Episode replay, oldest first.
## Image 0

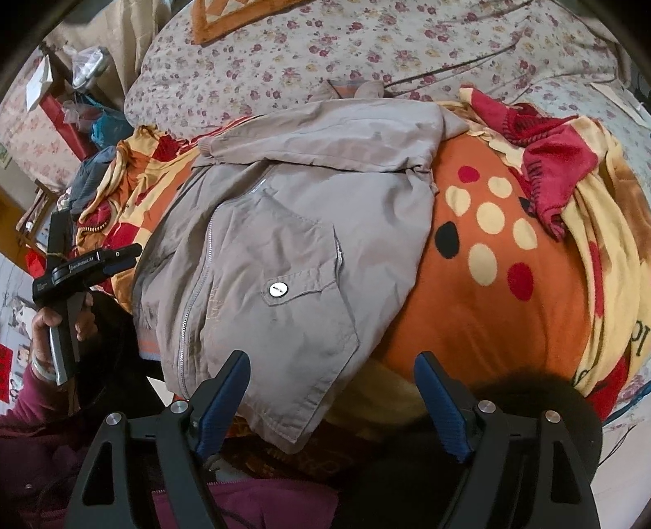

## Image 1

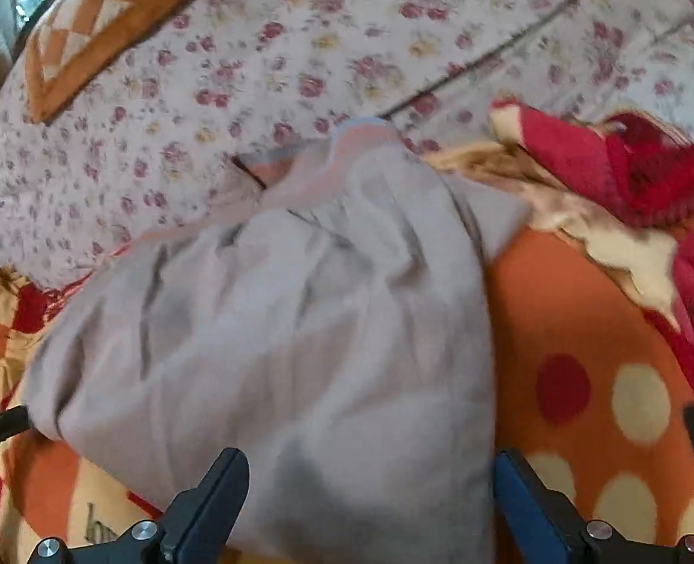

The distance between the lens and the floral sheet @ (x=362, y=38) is 0.34 metres.
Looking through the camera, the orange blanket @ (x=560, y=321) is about 0.17 metres away.
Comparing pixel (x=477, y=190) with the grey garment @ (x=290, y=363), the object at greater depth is pixel (x=477, y=190).
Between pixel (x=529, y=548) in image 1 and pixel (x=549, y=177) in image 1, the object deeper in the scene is pixel (x=549, y=177) in image 1.
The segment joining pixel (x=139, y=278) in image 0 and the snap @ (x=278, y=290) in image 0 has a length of 0.27 metres.
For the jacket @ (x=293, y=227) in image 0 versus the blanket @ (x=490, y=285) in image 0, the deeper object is the jacket.
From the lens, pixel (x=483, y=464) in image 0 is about 0.04 metres away.
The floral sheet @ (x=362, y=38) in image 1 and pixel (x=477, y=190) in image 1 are 0.24 metres apart.
